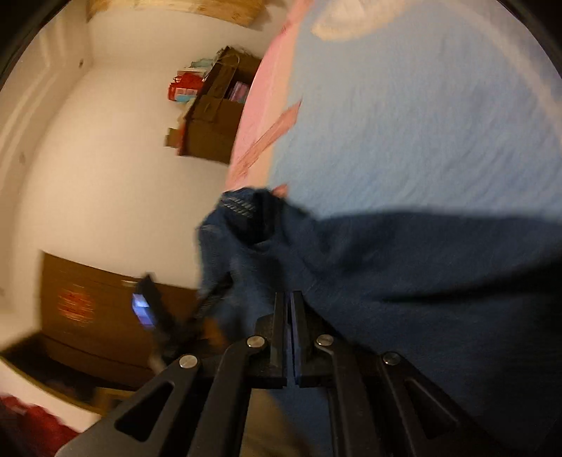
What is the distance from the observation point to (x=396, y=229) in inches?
3.91

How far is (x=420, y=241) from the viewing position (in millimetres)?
88

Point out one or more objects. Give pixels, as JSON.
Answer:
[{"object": "quilt", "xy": [421, 123]}]

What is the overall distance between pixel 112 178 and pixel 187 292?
1324mm

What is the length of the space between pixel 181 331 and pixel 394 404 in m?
0.230

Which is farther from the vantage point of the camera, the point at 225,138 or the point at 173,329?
the point at 225,138

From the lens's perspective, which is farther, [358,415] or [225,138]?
[225,138]

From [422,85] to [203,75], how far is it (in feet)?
8.138

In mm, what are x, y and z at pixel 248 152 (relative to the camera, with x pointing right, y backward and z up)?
(-59, -353, 157)

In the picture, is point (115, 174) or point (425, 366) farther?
point (115, 174)

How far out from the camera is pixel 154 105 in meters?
1.683

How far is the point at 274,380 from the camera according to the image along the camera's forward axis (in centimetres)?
6.2

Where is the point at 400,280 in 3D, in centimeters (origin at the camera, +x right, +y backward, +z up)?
(5.7, -9.1, -1.8)

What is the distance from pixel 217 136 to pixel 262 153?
4.907 ft

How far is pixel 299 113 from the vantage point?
22.4cm

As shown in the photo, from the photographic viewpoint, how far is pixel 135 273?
161.0 cm

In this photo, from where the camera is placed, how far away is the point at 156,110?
5.566ft

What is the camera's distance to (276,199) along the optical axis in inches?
8.33
